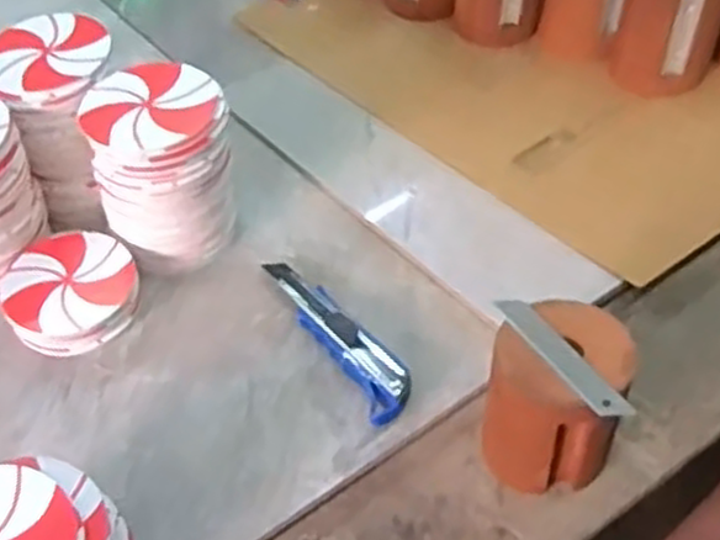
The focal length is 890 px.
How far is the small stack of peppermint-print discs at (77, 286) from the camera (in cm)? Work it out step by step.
Edge pixels: (0, 294), (138, 294)
Physical span ≈ 10.8 cm
Span in the image = 138 - 0 = 138 px
Distance from the camera = focal length · physical span / span in the image = 890 · 10.8 / 138 = 69.7 cm
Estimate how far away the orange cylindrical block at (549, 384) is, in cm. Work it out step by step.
Edge pixels: (547, 299), (547, 491)
Physical span ≈ 11.6 cm
Span in the image = 491 - 299 = 192 px
Distance from the camera = focal length · physical span / span in the image = 890 · 11.6 / 192 = 53.8 cm
